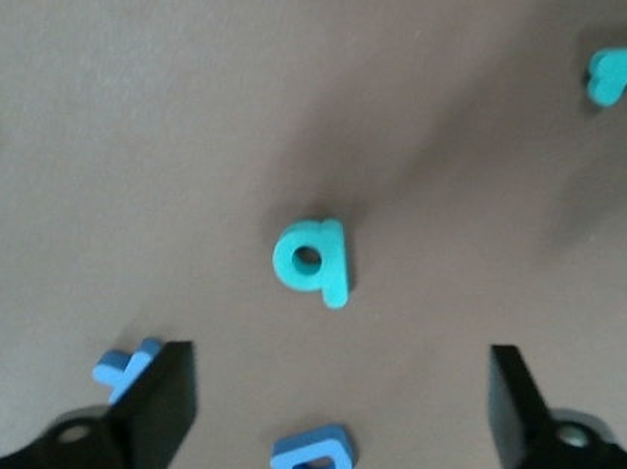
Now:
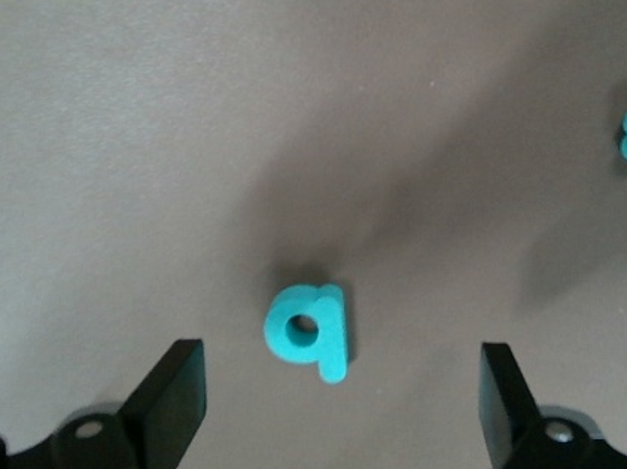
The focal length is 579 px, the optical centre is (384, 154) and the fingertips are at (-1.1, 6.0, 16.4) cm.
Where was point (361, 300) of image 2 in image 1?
[361, 233]
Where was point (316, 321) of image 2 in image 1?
[320, 252]
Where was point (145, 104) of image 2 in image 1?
[161, 60]
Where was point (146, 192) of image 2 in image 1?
[165, 140]
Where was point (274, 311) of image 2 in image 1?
[281, 244]
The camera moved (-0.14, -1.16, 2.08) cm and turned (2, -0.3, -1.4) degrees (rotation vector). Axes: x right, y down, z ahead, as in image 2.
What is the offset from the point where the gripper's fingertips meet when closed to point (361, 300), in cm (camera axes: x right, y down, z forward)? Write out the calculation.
Match in image 1: (361, 233)
Lens distortion: small
With the camera's turn undone = (361, 233) rotated by (-2, 0.3, 1.4) degrees = (362, 253)
Disparity in y = 253 - 300 = -47 px
Pixels from centre = 253 - 154 = 99 px
Depth = (focal length * move down - pixels from centre * move ahead) / disparity = (579 * (-1.16) - 99 * 2.08) / (-47) = (-671.64 - 205.92) / (-47) = -877.56 / (-47) = 18.7 cm
Right of the camera = (x - centre x) * depth / focal length = (361 - 384) * 18.7 / 579 = -0.7 cm
Down from the camera = (y - centre y) * depth / focal length = (300 - 154) * 18.7 / 579 = 4.7 cm
Offset = (right, down, depth) - fingertips = (-0.7, 4.7, 18.7) - (-1.1, 6.0, 16.4) = (0.4, -1.3, 2.3) cm
Would the fingertips close on that exact spot? no
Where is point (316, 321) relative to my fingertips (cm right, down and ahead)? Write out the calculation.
Match in image 1: (320, 252)
Lens distortion: small
With the camera's turn undone = (320, 252) rotated by (-2, 0.3, 1.4) degrees = (320, 271)
Disparity in y = 271 - 321 = -50 px
Pixels from centre = 271 - 154 = 117 px
Depth = (focal length * move down - pixels from centre * move ahead) / disparity = (579 * (-1.16) - 117 * 2.08) / (-50) = (-671.64 - 243.36) / (-50) = -915 / (-50) = 18.3 cm
Right of the camera = (x - centre x) * depth / focal length = (316 - 384) * 18.3 / 579 = -2.1 cm
Down from the camera = (y - centre y) * depth / focal length = (321 - 154) * 18.3 / 579 = 5.3 cm
Offset = (right, down, depth) - fingertips = (-2.1, 5.3, 18.3) - (-1.1, 6.0, 16.4) = (-1.0, -0.7, 1.9) cm
Would the fingertips close on that exact spot? no
